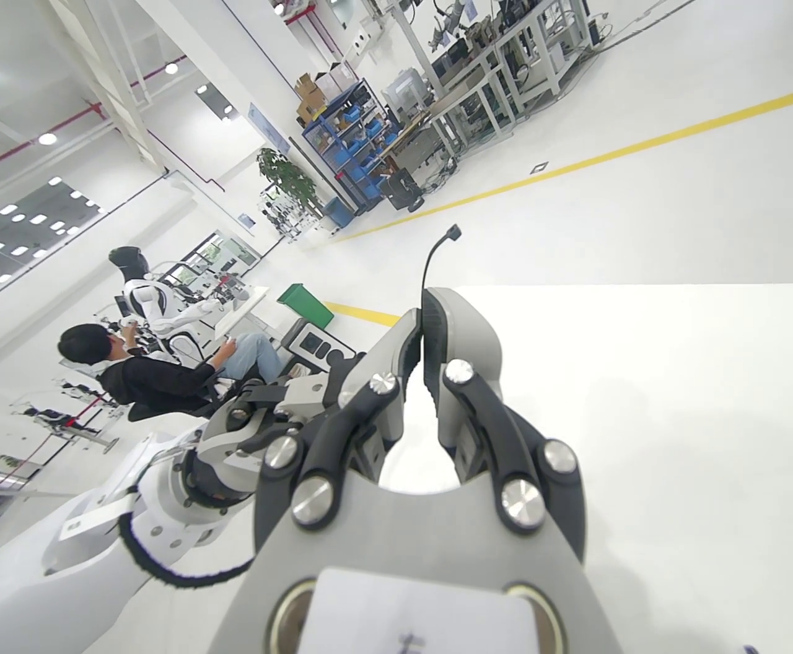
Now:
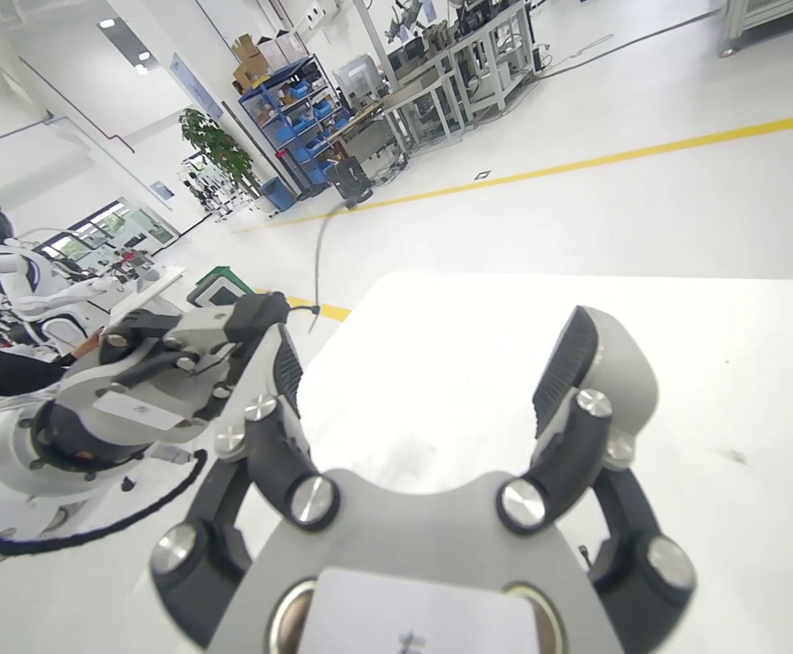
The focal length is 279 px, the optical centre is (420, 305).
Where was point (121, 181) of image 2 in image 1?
[216, 217]
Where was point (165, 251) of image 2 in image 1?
[251, 272]
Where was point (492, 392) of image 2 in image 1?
[587, 425]
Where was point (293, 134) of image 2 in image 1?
[349, 156]
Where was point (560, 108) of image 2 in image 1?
[628, 80]
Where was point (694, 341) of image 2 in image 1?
out of view
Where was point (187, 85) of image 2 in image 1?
[261, 128]
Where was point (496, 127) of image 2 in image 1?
[551, 114]
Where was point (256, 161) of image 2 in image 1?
[319, 185]
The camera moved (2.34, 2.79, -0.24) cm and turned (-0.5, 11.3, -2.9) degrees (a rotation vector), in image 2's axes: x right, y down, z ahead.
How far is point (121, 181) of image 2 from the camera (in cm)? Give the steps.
In image 1: (216, 217)
Lens distortion: small
With the camera's turn undone = (216, 217) rotated by (0.5, -11.3, 2.9) degrees = (121, 183)
Shift in y = 183 − 181 = 2 px, too small to triangulate
Depth by eye ≈ 506.8 cm
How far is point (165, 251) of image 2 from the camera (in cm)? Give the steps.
In image 1: (251, 272)
Lens distortion: small
With the camera's turn undone = (251, 272) rotated by (0.5, -11.3, 2.9) degrees = (166, 253)
Shift in y = 253 − 251 = 2 px, too small to triangulate
Depth by eye ≈ 549.0 cm
